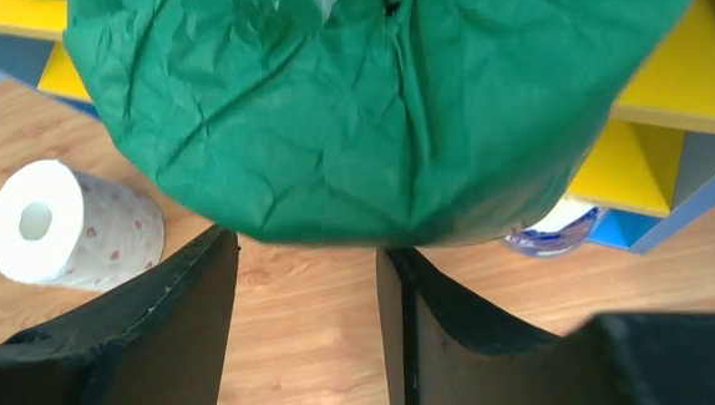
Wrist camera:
Q: Please tell me whether the point at (250, 135) or the point at (598, 345) is farther from the camera.
A: The point at (250, 135).
Q: Please tell me whether the point at (315, 39) or the point at (283, 370) is farther from the camera.
A: The point at (283, 370).
Q: Please tell me whether the point at (609, 404) or the point at (86, 228) is farther from the camera.
A: The point at (86, 228).
Q: If I'm looking through this camera, how far away is the point at (253, 227)?
A: 3.9 inches.
Q: If I drew a straight line from the point at (86, 228) to the point at (253, 227), how long would it be?
A: 15.8 inches.
Q: Determine the distance from the point at (315, 39) to the point at (609, 404).
A: 3.0 inches.
